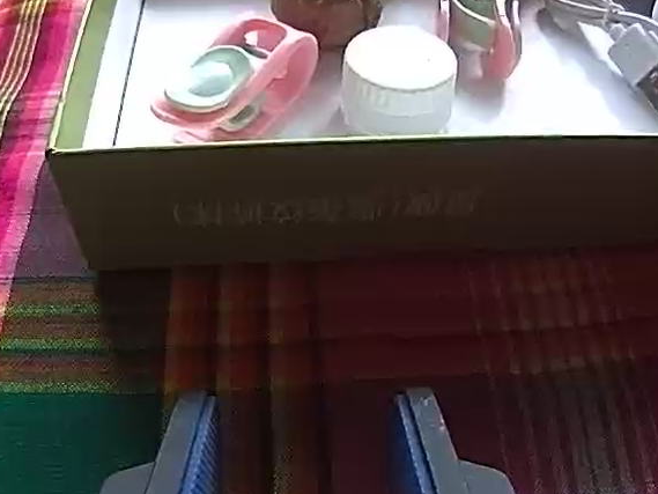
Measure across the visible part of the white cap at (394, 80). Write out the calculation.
Real span: about 2.6 cm
Opposite edges: (341, 80), (455, 80)
Span in the image = 455 - 341 = 114 px
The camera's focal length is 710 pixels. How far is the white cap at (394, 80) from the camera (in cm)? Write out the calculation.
Depth = focal length * real span / span in the image = 710 * 2.6 / 114 = 16.2 cm
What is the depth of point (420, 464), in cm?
9.6
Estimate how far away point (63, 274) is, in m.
0.150
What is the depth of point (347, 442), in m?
0.126
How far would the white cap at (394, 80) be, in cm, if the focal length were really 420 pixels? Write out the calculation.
Depth = focal length * real span / span in the image = 420 * 2.6 / 114 = 9.6 cm
